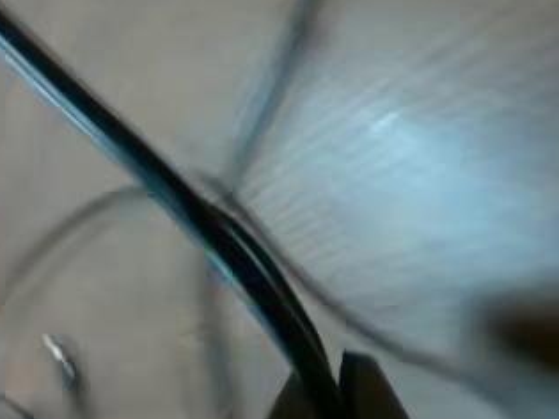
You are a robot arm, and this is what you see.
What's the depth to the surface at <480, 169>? 0.089 metres
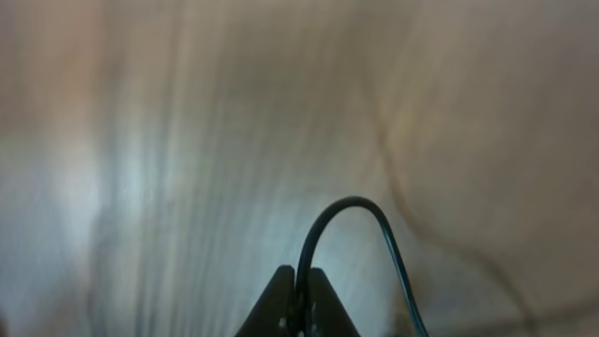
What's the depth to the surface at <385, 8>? 0.113 metres
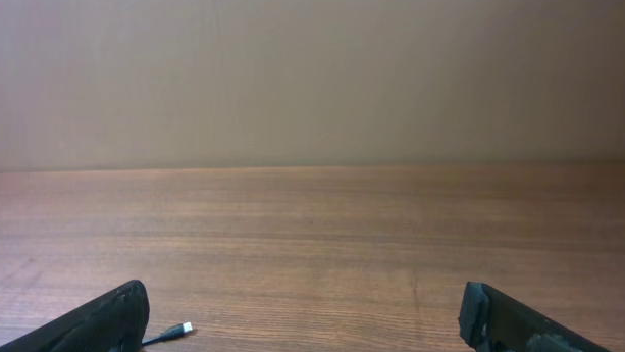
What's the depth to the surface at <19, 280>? 0.388 metres
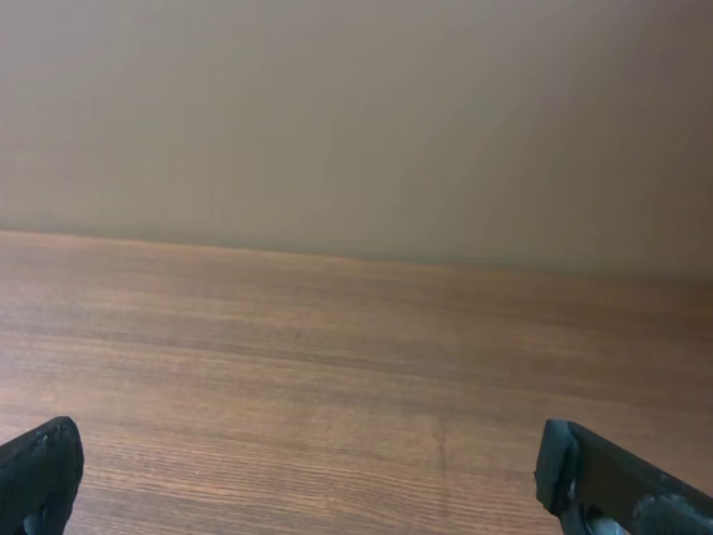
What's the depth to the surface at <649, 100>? 0.553 metres
